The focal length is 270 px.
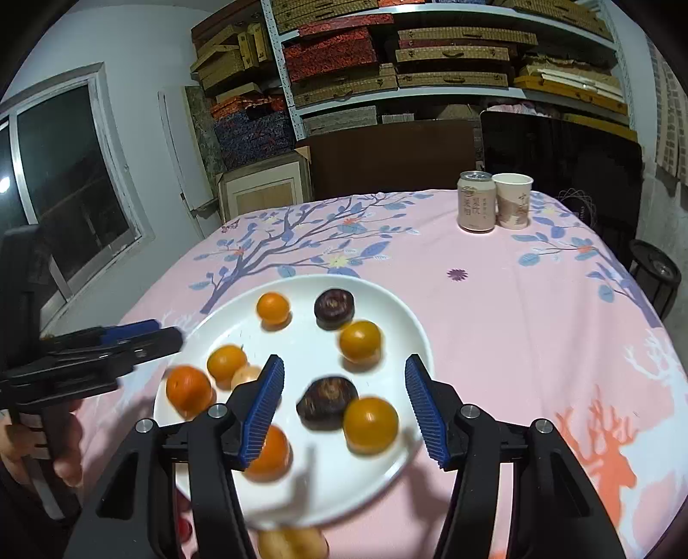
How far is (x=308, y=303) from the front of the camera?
29.5 cm

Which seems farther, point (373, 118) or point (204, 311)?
point (373, 118)

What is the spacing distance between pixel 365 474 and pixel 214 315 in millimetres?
236

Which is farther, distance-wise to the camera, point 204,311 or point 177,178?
point 177,178

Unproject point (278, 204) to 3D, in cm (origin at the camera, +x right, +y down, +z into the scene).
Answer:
(-36.7, -48.5, 136.3)

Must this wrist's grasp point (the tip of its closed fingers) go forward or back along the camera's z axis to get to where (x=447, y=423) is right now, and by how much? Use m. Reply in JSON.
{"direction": "back", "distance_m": 0.056}

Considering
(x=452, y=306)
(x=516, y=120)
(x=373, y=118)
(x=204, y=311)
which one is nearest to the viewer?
(x=452, y=306)

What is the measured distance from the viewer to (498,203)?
36.2cm

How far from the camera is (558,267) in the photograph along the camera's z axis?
0.265 m

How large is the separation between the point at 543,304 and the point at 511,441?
0.770ft

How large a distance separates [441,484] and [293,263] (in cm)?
36.0

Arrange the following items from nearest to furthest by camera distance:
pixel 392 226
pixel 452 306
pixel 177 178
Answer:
pixel 452 306, pixel 392 226, pixel 177 178

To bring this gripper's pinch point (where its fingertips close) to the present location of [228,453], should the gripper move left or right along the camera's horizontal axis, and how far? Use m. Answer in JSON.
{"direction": "left", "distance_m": 0.034}

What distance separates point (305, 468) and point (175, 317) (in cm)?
31.4

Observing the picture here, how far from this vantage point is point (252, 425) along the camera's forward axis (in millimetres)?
74

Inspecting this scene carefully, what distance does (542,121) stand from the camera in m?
0.724

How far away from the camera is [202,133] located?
1.276 m

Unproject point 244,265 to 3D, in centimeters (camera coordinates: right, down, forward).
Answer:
(-17.9, -4.9, 44.3)

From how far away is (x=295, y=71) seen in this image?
91.4 cm

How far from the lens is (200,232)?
143.3 cm

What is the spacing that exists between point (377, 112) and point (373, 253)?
3.592 ft

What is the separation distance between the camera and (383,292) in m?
0.251

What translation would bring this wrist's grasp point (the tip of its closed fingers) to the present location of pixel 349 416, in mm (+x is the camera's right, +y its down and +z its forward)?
(1, 42, 27)

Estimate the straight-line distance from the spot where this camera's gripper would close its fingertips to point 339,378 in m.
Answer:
0.073

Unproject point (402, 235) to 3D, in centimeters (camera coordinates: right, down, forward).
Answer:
(9.1, -9.2, 41.4)

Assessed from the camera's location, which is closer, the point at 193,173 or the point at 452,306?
the point at 452,306
